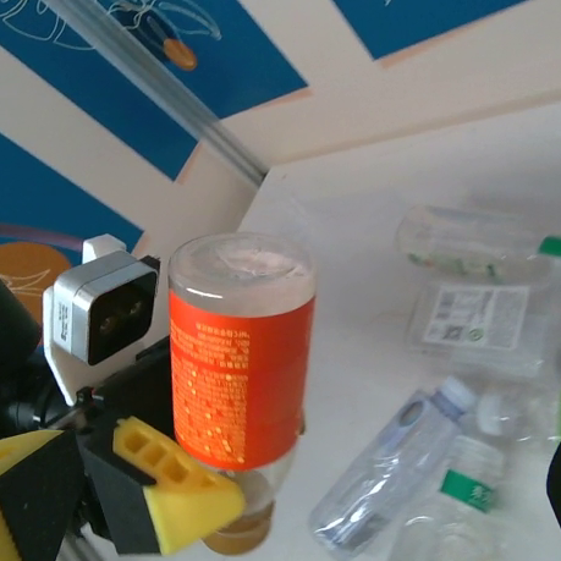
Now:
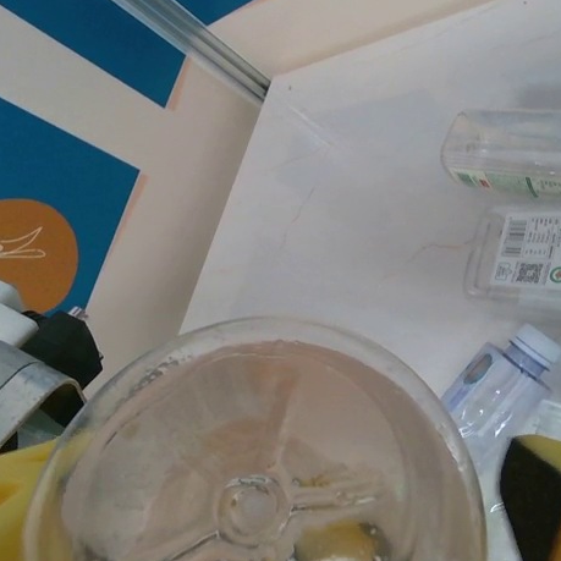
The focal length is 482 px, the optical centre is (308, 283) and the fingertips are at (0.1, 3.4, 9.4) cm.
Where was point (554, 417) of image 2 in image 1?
[466, 449]
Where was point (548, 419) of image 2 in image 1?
[462, 451]
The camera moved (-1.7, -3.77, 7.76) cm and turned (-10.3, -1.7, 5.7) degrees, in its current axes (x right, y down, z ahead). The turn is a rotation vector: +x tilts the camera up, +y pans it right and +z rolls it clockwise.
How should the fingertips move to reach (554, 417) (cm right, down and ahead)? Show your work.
Match in image 1: (466, 449)
Lens distortion: small
Without the rotation = (466, 449) rotated by (10.3, 1.7, -5.7) degrees = (486, 342)
Disparity in y = 342 - 417 = -75 px
Pixels from centre = 342 - 283 = 59 px
Depth = (focal length · move down - pixels from centre · move ahead) / disparity = (482 · (-3.77) - 59 · 7.76) / (-75) = (-1817.14 - 457.84) / (-75) = -2274.98 / (-75) = 30.3 cm
Right of the camera ≈ 15.6 cm
Down from the camera ≈ 8.5 cm
Offset = (right, down, depth) - fingertips = (15.6, 8.5, 30.3) - (0.1, 3.4, 9.4) = (15.5, 5.1, 20.9) cm
Between the fingers? no
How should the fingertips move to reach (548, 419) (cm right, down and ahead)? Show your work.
Match in image 1: (462, 451)
Lens distortion: small
Without the rotation = (462, 451) rotated by (10.3, 1.7, -5.7) degrees = (482, 344)
Disparity in y = 344 - 419 = -75 px
Pixels from centre = 344 - 283 = 61 px
Depth = (focal length · move down - pixels from centre · move ahead) / disparity = (482 · (-3.77) - 61 · 7.76) / (-75) = (-1817.14 - 473.36) / (-75) = -2290.5 / (-75) = 30.5 cm
Right of the camera ≈ 15.4 cm
Down from the camera ≈ 8.7 cm
Offset = (right, down, depth) - fingertips = (15.4, 8.7, 30.5) - (0.1, 3.4, 9.4) = (15.3, 5.3, 21.1) cm
Between the fingers? no
